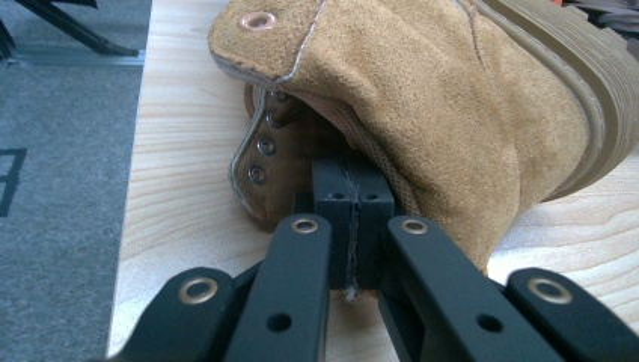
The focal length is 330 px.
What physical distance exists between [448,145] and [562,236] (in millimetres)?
145

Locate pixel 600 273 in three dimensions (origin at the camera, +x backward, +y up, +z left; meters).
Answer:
(-0.172, -0.049, -0.149)

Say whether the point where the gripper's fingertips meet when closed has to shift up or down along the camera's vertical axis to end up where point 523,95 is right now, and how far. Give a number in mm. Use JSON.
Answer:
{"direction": "up", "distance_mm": 23}

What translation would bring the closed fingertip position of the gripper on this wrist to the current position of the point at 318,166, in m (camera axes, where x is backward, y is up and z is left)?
(0.013, 0.000, 0.005)

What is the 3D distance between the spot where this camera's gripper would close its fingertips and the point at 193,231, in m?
0.073

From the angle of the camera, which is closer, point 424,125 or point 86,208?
point 424,125

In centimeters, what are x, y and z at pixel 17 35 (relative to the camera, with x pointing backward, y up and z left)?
(-101.4, 45.3, 93.9)

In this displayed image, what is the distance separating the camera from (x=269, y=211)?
5.38 inches

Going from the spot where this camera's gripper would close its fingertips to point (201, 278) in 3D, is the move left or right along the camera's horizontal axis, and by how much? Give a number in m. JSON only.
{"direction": "left", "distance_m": 0.027}

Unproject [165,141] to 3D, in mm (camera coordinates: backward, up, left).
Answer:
(-166, 20, 79)

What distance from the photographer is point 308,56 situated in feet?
0.254

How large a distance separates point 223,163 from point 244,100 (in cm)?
4.5

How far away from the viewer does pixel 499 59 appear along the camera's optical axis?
10.6cm

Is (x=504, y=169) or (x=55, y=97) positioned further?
(x=55, y=97)

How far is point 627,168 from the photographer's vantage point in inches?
9.12

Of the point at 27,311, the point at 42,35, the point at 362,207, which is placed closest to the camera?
the point at 362,207

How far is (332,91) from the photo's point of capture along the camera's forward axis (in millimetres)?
80

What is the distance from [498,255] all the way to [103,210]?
85.1cm

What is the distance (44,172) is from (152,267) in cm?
89.6

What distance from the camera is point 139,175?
152 millimetres

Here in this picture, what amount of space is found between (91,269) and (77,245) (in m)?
0.068

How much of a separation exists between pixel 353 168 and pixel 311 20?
4.0cm

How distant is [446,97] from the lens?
0.089m

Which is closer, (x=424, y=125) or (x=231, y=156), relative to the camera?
(x=424, y=125)

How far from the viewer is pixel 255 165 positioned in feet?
0.409

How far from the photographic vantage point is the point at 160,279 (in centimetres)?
12.8

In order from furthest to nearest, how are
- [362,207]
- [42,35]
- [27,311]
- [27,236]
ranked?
[42,35] → [27,236] → [27,311] → [362,207]
